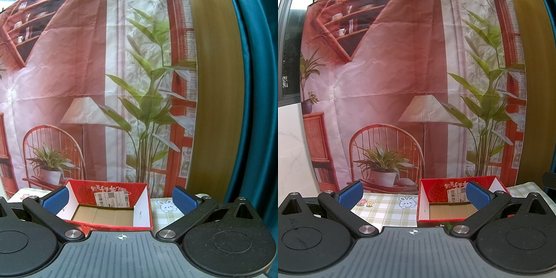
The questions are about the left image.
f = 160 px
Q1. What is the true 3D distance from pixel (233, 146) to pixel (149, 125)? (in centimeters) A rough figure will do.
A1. approx 43 centimeters

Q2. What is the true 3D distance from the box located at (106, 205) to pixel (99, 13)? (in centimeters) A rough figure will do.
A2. approx 84 centimeters

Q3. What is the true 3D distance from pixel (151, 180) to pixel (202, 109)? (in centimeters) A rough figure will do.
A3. approx 40 centimeters

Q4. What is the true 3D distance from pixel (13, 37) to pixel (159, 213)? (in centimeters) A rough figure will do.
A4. approx 121 centimeters

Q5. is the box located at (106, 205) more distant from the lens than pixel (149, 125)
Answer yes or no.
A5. no

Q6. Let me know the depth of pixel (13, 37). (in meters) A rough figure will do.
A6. Somewhere near 0.57 meters.

